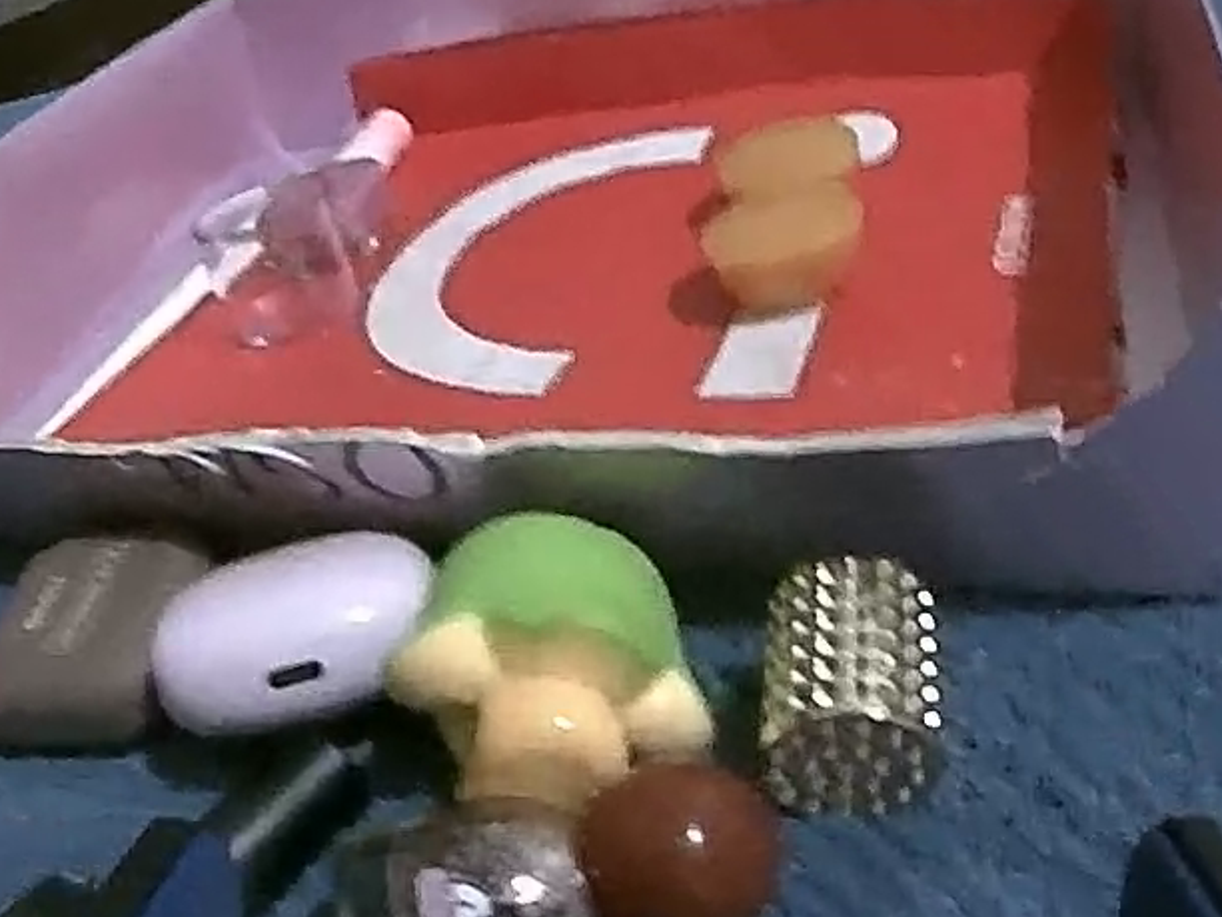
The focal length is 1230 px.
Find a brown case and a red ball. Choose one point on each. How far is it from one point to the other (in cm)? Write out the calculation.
Brown case: at (64, 666), depth ≈ 20.4 cm
Red ball: at (673, 846), depth ≈ 14.8 cm
Offset in the image plane ≈ 11.2 cm
Depth offset = 20.4 - 14.8 = 5.6 cm
Straight-line distance = √(offset in the image plane² + depth offset²) = √(11.2² + 5.6²) = 12.5 cm
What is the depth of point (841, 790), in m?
0.17
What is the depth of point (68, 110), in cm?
33.7
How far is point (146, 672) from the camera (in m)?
0.20
